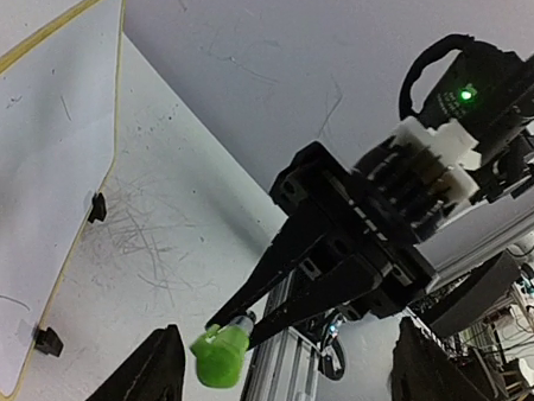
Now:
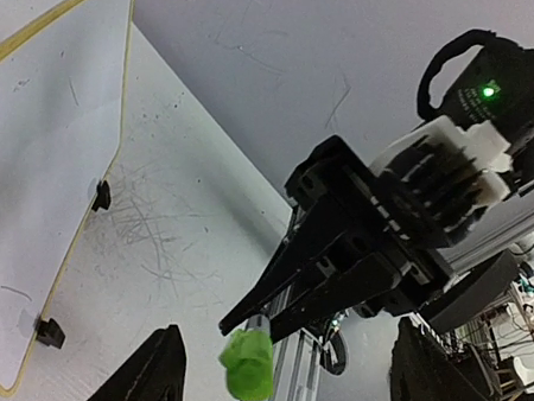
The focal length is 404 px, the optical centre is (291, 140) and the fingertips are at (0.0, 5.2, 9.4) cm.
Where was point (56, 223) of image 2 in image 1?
[52, 235]
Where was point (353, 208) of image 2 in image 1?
[332, 211]
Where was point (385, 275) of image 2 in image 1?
[365, 276]
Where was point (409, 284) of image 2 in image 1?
[392, 285]
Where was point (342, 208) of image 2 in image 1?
[321, 211]
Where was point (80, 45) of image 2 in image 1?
[71, 62]
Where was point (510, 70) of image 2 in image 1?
[487, 73]
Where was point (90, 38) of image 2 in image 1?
[79, 55]
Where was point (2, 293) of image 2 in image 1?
[1, 302]
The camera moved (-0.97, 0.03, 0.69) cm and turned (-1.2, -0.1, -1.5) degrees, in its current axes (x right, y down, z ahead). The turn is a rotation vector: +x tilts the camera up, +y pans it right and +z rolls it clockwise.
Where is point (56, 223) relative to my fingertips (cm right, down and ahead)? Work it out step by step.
Match in image 1: (52, 235)
Lens distortion: too large to triangulate
Estimated depth ≈ 27.0 cm
Right of the camera ≈ -18.0 cm
Down from the camera ≈ 6.4 cm
From the fingertips = (right, down, depth) - fingertips = (-18.0, 6.4, 27.0) - (0.0, 5.2, 9.4) = (-18.0, 1.2, 17.6) cm
Between the fingers? no
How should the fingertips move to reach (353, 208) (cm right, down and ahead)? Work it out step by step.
Match in image 1: (332, 211)
Lens distortion: small
With the camera's turn undone = (332, 211) rotated by (1.2, 0.1, 1.5) degrees = (331, 203)
Disparity in x = 331 - 353 = -22 px
Pixels from centre = 331 - 291 = 40 px
Depth = (focal length · move right - pixels from centre · move ahead) / disparity = (404 · (-0.97) - 40 · 0.69) / (-22) = (-391.88 - 27.6) / (-22) = -419.48 / (-22) = 19.1 cm
Right of the camera = (x - centre x) · depth / focal length = (353 - 291) · 19.1 / 404 = 2.9 cm
Down from the camera = (y - centre y) · depth / focal length = (208 - 140) · 19.1 / 404 = 3.2 cm
From the fingertips = (right, down, depth) - fingertips = (2.9, 3.2, 19.1) - (0.0, 5.2, 9.4) = (2.9, -2.0, 9.7) cm
Between the fingers? no
